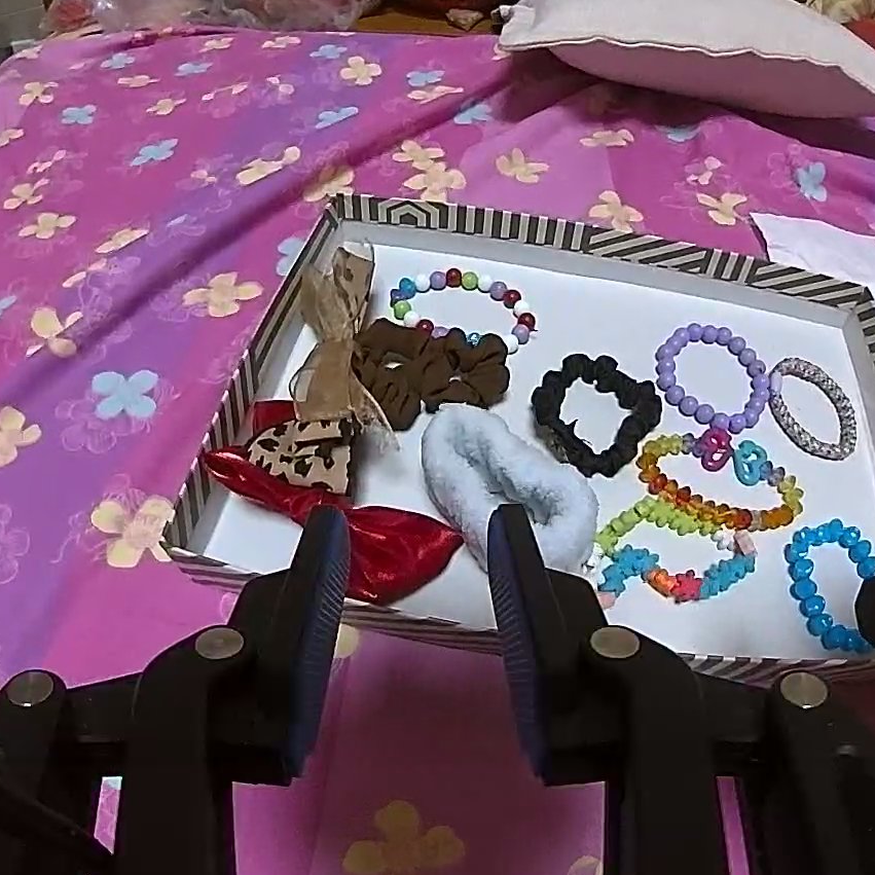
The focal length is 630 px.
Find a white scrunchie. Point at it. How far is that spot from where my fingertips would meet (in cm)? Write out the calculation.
Where the fingertips would meet: at (420, 526), depth ≈ 13.1 cm
White scrunchie: at (474, 462), depth ≈ 23.7 cm
Ahead = object depth − fingertip depth = 23.7 − 13.1 = 10.6 cm
Right of the fingertips ≈ 2.0 cm
Down from the fingertips ≈ 0.3 cm
Straight-line distance = √(ahead² + right² + down²) = √(10.6² + 2.0² + 0.3²) = 10.8 cm
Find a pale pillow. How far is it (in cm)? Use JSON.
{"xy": [652, 26], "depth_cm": 41.7}
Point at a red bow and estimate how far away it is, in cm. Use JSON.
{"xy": [400, 550], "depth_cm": 23.7}
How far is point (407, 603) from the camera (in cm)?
23.9
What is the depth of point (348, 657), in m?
0.226
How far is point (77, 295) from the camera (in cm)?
33.4
